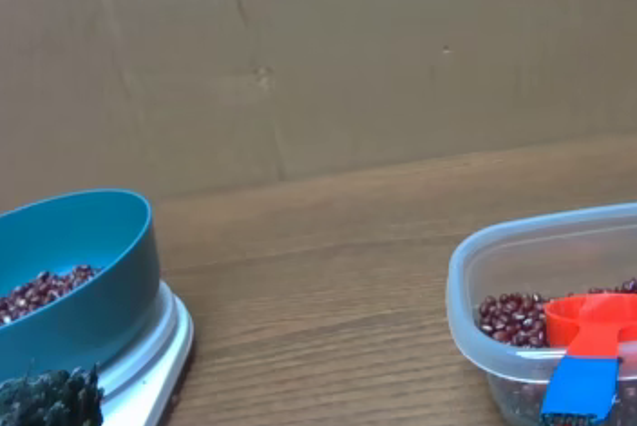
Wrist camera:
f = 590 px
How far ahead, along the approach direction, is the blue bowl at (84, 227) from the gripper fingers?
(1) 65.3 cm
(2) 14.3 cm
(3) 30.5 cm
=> (3)
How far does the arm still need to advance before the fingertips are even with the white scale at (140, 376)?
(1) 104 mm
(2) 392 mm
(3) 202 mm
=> (3)
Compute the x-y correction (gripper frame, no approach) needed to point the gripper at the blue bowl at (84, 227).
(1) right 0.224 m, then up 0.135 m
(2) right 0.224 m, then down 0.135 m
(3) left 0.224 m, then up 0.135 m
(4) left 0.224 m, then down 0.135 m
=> (4)
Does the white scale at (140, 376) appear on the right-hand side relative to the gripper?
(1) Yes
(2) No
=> (2)
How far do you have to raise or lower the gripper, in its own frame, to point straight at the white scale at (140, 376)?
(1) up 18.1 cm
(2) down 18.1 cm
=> (2)
